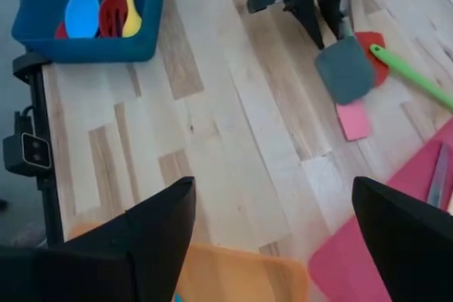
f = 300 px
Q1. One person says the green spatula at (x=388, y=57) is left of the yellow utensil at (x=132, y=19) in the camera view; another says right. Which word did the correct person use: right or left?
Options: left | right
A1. right

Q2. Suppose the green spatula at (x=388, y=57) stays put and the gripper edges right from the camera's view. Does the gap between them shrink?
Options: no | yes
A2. yes

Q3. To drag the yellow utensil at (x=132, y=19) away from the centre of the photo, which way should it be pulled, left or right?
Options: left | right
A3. left

